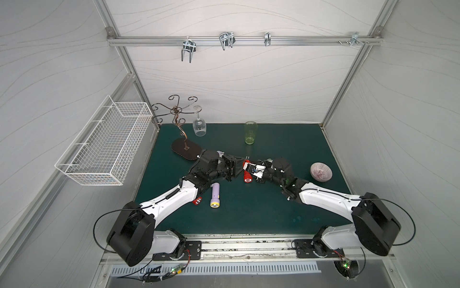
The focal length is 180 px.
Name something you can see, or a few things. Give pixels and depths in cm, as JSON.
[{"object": "clear wine glass", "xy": [200, 126], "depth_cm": 91.4}, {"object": "pink striped bowl", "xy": [321, 172], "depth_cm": 98.4}, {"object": "metal wine glass rack", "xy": [188, 149], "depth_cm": 108.6}, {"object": "aluminium base rail", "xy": [218, 249], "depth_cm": 76.2}, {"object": "green glass tumbler", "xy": [251, 127], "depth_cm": 106.9}]
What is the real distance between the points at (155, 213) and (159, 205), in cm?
2.5
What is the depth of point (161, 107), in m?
0.884
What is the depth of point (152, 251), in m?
0.519
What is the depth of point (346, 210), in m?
0.473
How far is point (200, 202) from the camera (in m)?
0.888
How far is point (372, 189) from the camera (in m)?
0.673
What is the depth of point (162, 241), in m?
0.547
